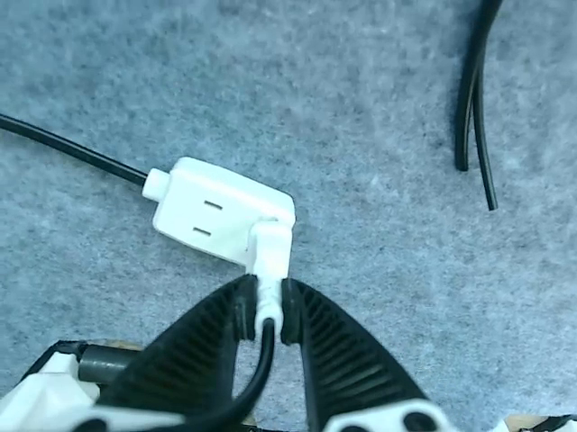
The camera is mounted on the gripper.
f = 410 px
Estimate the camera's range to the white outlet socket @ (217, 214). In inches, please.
Around 5.8 in.
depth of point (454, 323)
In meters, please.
Around 0.198 m.
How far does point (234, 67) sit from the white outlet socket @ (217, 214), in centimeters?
Around 5.2 cm.
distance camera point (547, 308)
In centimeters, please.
Around 19.6 cm.
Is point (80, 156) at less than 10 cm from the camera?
No.
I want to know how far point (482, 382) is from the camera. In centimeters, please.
Around 21.8 cm.
